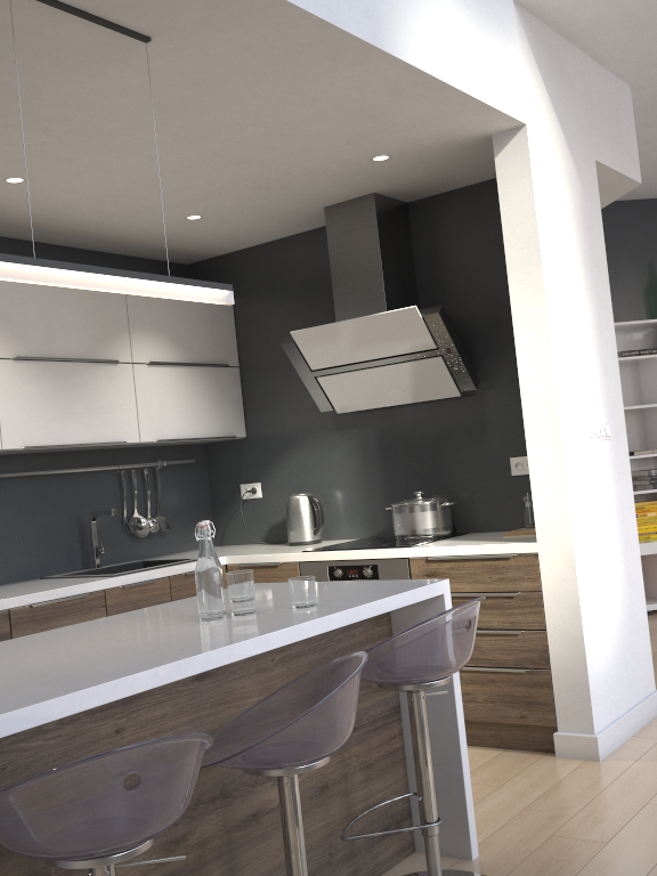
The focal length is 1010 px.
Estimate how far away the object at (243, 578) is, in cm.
279.2
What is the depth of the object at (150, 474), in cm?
538.2
